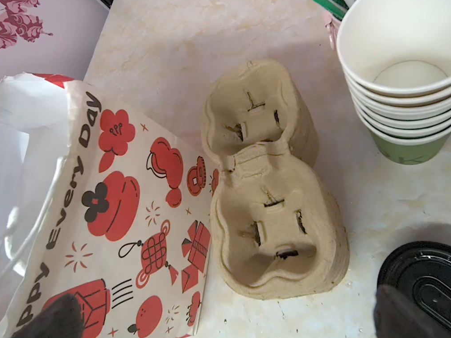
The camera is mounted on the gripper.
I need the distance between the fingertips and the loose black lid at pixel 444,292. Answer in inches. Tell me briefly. Around 10.7 in, I'd say.
